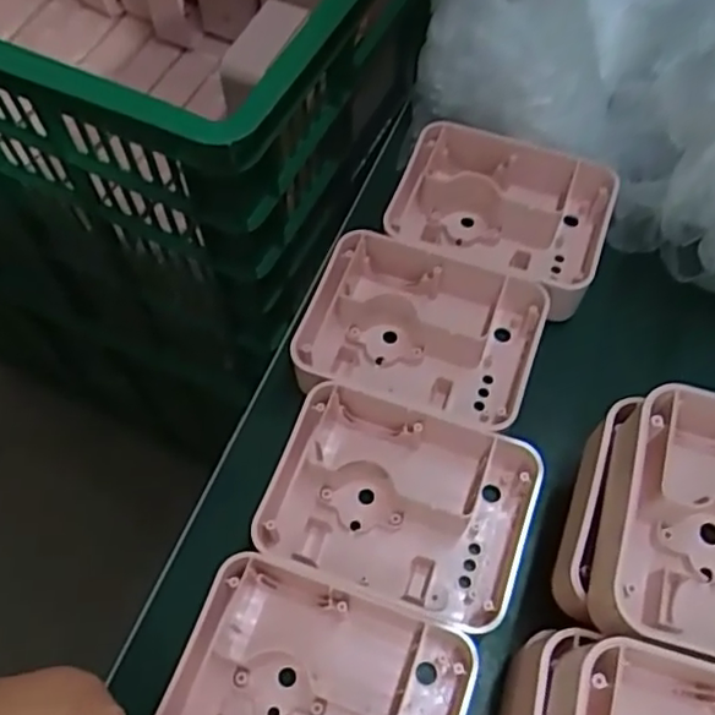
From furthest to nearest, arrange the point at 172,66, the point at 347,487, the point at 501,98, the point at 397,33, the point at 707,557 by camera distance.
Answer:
1. the point at 172,66
2. the point at 397,33
3. the point at 501,98
4. the point at 347,487
5. the point at 707,557

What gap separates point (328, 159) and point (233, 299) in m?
0.148

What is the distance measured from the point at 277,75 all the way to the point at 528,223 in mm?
179

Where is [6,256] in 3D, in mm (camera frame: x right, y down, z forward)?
(-369, -106, 787)

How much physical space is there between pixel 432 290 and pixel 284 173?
0.508ft

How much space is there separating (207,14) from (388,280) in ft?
1.534

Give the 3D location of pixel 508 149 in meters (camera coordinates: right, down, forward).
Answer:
(0.096, -0.132, 0.474)

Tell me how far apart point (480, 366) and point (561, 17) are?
21.7 centimetres

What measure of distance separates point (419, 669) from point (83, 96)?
37.3 cm

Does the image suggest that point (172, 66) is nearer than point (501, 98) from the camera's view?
No

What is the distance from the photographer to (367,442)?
1.387 feet

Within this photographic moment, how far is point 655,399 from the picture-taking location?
0.974 feet

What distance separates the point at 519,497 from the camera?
40.2 cm

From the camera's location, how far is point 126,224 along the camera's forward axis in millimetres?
605

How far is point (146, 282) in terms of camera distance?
2.280ft

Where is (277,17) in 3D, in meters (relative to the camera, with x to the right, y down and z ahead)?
(-0.066, -0.280, 0.615)

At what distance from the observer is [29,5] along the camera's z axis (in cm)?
87.1

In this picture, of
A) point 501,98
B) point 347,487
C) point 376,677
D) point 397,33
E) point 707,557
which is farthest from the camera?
point 397,33

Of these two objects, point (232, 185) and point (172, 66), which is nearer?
point (232, 185)

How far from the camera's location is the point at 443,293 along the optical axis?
1.516 feet

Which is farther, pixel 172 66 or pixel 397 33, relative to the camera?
pixel 172 66

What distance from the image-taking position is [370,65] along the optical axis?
0.622 meters

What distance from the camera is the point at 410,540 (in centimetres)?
39.5
